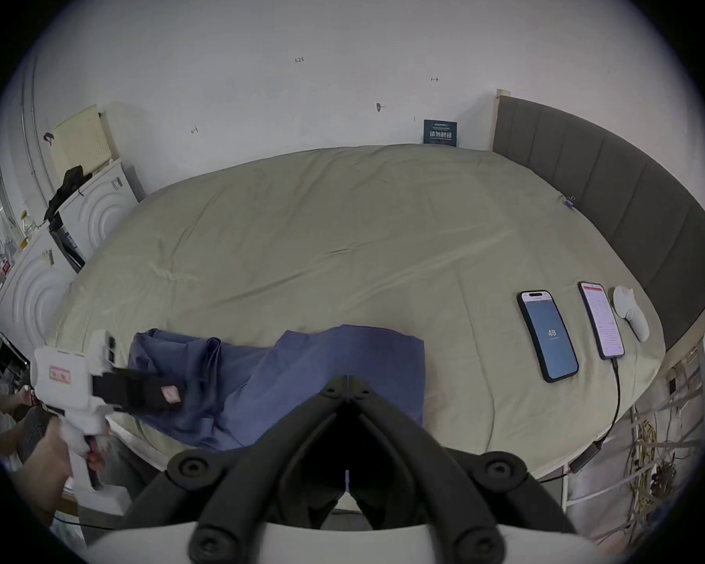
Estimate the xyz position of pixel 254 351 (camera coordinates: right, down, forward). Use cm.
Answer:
(-12.6, 8.9, 26.1)

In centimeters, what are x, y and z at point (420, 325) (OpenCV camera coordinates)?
(8.8, 5.7, 27.7)

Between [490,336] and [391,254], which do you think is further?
[391,254]

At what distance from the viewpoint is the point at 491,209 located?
1.431 feet

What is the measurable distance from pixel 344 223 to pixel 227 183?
61.2 cm

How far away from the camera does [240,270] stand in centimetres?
36.7

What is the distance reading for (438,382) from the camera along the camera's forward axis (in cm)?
22.6

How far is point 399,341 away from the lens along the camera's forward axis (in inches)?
8.66

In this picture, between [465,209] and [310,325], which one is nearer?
[310,325]

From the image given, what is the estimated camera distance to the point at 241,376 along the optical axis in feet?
0.778

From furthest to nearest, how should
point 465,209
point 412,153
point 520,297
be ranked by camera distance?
1. point 412,153
2. point 465,209
3. point 520,297

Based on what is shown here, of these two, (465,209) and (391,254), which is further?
(465,209)

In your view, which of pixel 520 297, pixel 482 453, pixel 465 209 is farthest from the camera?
pixel 465 209

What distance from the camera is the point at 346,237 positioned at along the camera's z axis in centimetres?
40.5

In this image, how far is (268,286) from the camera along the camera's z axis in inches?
13.37

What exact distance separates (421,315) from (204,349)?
297mm

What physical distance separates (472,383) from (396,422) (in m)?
0.209

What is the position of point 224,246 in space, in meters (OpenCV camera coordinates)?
(-0.272, -0.075, 0.421)

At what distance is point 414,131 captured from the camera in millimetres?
901

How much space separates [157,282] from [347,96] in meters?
1.029

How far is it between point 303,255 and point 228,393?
250 millimetres

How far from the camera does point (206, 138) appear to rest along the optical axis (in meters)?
0.861

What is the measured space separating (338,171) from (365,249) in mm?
401
